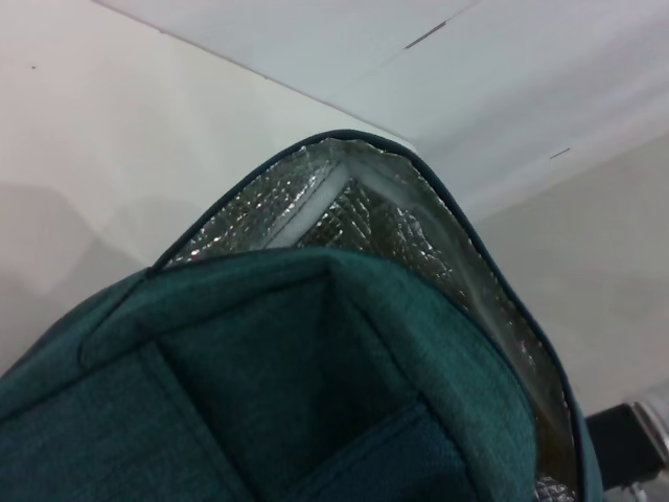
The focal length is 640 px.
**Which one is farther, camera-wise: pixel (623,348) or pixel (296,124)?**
Pixel (623,348)

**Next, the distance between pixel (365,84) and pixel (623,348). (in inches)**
43.5 inches

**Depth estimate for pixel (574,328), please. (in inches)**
58.7 inches

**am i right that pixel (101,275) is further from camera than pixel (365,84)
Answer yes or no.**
No

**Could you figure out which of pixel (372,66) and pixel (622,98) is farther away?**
Pixel (622,98)

